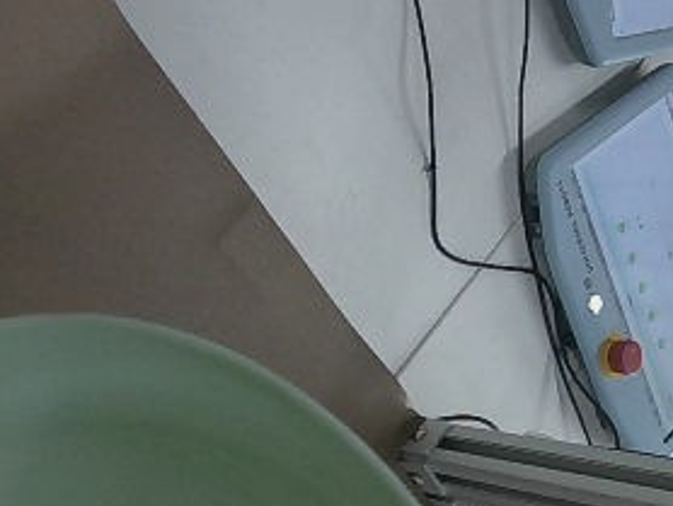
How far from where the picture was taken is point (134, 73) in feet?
1.787

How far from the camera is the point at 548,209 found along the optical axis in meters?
0.838

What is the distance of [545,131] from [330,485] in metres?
0.696

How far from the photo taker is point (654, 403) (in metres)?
0.920

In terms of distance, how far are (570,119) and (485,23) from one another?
0.115 metres

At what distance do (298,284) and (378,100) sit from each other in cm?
21.7

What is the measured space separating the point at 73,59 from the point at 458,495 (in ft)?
0.990

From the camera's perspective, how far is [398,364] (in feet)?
2.572

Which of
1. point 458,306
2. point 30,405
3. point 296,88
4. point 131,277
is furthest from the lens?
point 458,306

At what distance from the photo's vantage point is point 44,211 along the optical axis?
20.43 inches

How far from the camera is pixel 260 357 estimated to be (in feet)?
1.927

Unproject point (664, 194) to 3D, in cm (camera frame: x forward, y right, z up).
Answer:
(93.2, 27.7, 5.0)

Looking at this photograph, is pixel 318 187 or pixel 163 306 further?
pixel 318 187

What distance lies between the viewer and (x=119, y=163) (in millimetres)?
541

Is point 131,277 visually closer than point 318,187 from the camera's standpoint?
Yes

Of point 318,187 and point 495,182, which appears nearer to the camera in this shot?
point 318,187

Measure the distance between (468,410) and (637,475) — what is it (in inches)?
12.03

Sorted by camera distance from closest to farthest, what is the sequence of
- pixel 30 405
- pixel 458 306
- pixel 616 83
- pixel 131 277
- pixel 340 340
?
pixel 30 405, pixel 131 277, pixel 340 340, pixel 458 306, pixel 616 83

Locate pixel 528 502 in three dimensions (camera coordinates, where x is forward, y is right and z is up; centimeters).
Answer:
(57.7, 10.0, -13.1)

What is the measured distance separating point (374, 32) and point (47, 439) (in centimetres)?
58.5

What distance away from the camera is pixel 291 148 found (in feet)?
2.397

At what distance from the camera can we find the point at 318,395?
609mm

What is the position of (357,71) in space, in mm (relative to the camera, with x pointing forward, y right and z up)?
(764, 15, 121)
